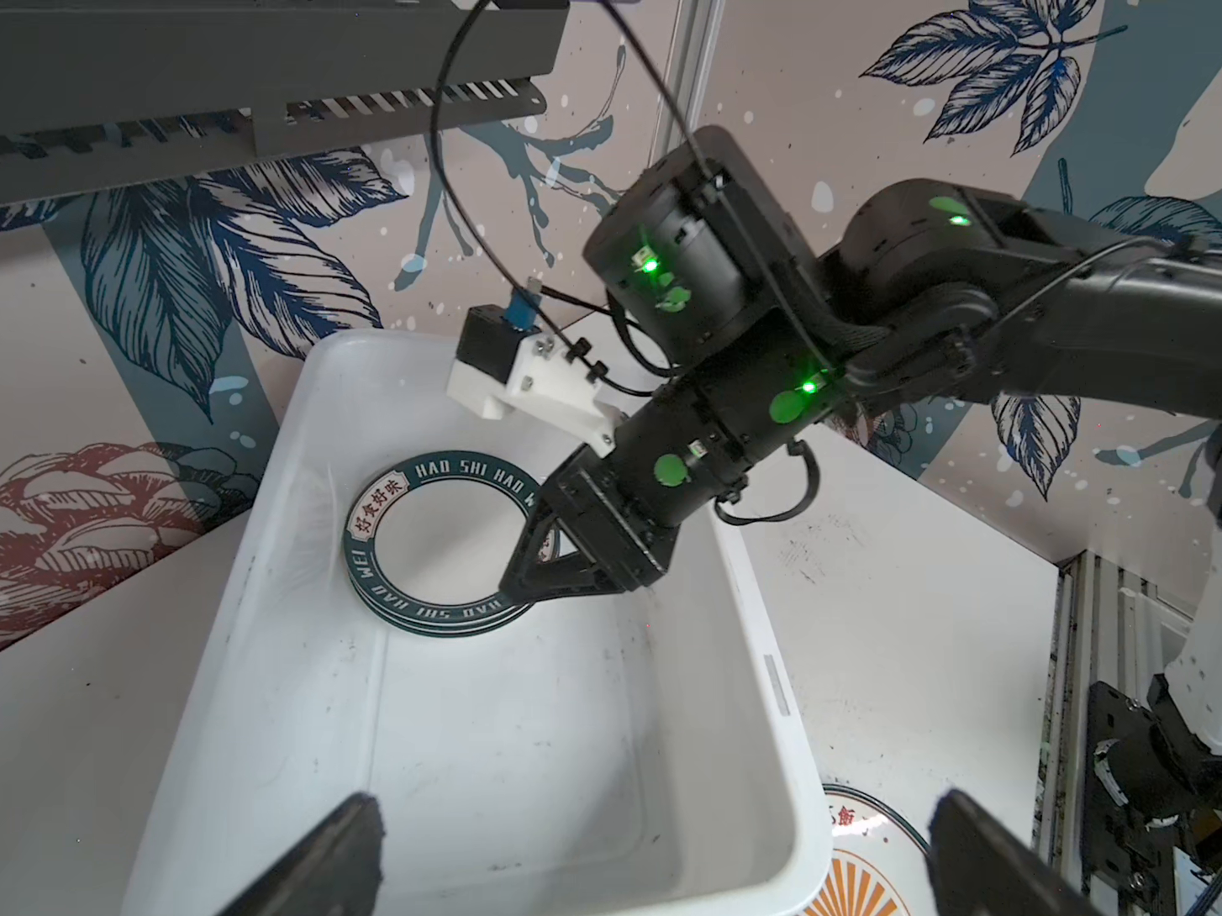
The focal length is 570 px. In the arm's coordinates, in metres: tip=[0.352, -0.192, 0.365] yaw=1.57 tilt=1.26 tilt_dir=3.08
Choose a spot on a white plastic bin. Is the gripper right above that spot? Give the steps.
White plastic bin: pixel (514, 769)
Going straight down, the gripper lands: below the image
Offset right in the image ≈ -0.034 m
Offset up in the image ≈ 0.133 m
Image right, in the arm's axes = (cos(yaw), sin(yaw)) = (cos(1.57), sin(1.57)) = (0.001, 1.000)
Image up, in the arm's axes = (-sin(yaw), cos(yaw)) = (-1.000, 0.001)
Move = offset right * image right + offset up * image up = -0.034 * (0.001, 1.000) + 0.133 * (-1.000, 0.001) = (-0.133, -0.034) m
New position = tip + move = (0.352, -0.192) + (-0.133, -0.034) = (0.219, -0.226) m
Distance to move = sqrt((-0.133)^2 + (-0.034)^2) = 0.137 m
Lined up (within 0.02 m)? 0.137 >= 0.02, so no
